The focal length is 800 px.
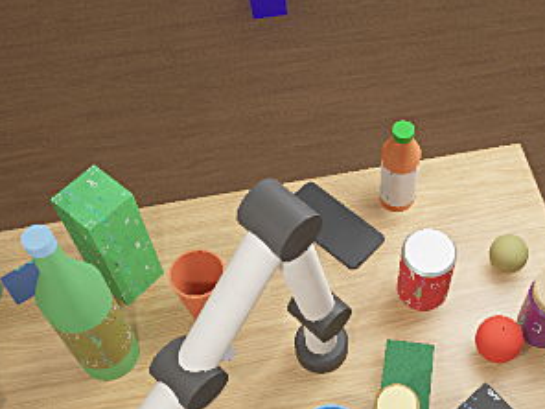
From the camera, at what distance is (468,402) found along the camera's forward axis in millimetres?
989

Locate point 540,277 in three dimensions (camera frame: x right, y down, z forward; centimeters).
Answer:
(34.4, 9.3, 98.7)

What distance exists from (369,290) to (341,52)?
4.446 ft

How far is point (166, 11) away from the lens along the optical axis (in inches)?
97.80

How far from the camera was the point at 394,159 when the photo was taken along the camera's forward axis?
1097 millimetres

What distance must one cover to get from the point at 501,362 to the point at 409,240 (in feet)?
0.669

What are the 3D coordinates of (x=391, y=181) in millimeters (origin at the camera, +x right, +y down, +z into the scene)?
(170, -33, 1135)

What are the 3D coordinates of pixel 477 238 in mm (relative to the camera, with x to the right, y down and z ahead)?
(305, 50, 1159)

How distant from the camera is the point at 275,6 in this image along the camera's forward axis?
241.4cm

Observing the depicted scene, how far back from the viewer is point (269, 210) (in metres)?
0.728

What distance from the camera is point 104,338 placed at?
0.988 metres

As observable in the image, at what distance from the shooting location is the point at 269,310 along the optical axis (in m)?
1.120

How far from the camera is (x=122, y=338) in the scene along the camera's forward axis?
1.026 m

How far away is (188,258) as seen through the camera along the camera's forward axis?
3.540ft
